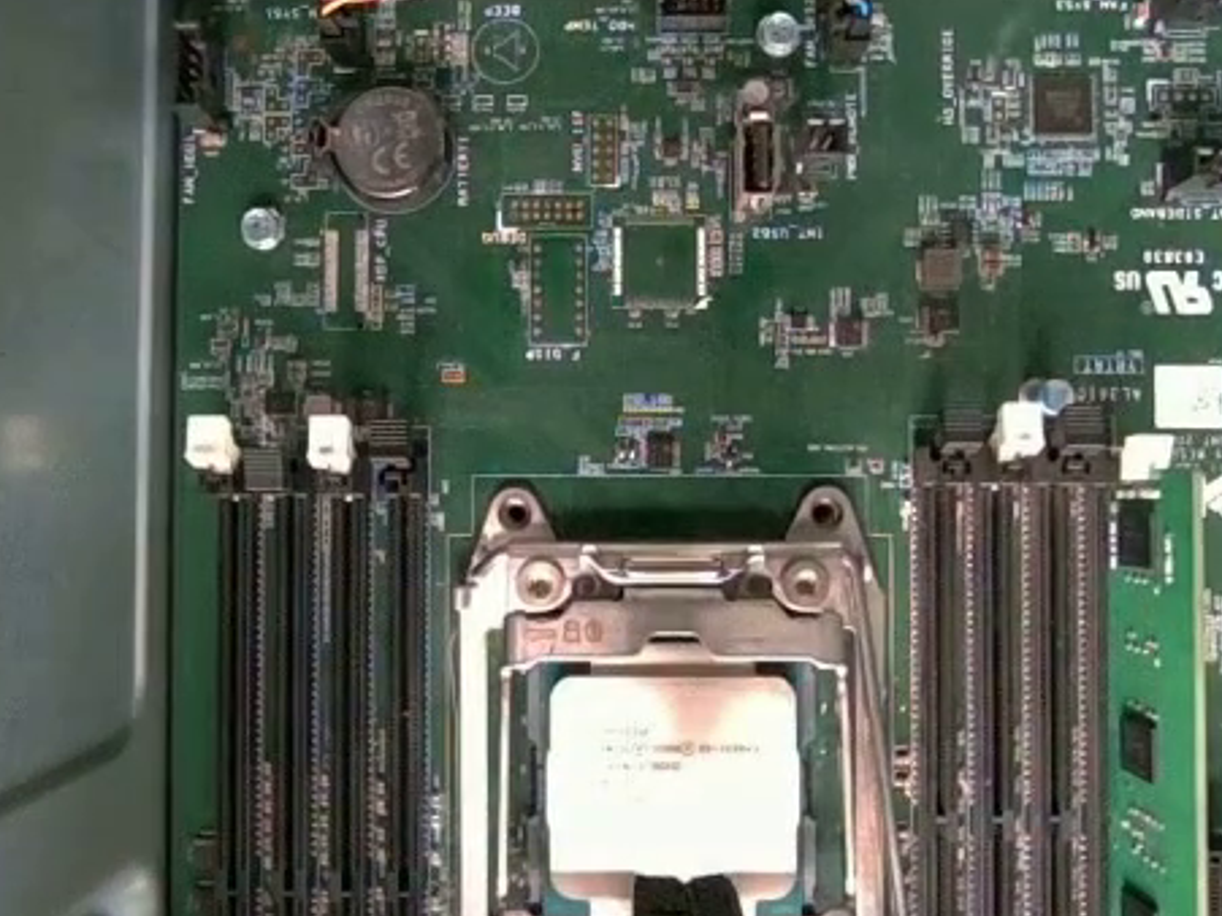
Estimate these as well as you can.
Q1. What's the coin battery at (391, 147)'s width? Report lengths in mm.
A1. 22

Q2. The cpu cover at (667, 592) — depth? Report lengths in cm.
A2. 18.9

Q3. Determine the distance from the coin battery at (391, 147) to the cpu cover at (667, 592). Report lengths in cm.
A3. 9.3

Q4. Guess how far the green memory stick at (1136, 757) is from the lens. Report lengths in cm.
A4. 17.5

